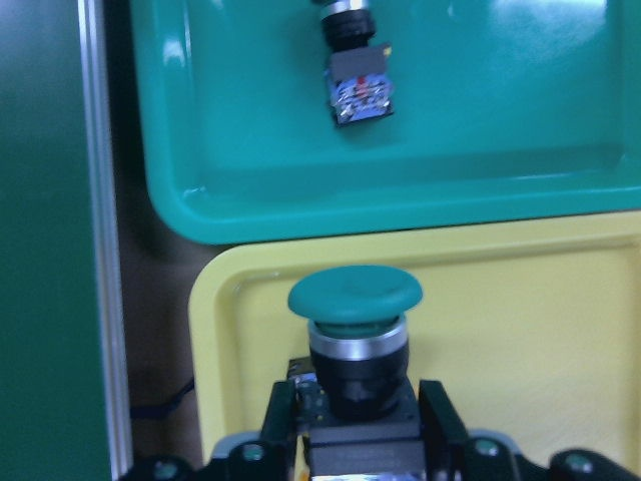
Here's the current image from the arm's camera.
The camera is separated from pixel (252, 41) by 28 centimeters.
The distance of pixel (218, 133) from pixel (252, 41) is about 6 centimeters.
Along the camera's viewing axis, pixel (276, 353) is 30 centimeters out.
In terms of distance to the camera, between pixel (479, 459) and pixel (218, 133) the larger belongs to pixel (218, 133).
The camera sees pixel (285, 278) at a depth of 30 centimeters.
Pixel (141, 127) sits 25 centimeters from the camera.
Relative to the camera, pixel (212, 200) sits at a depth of 29 centimeters.
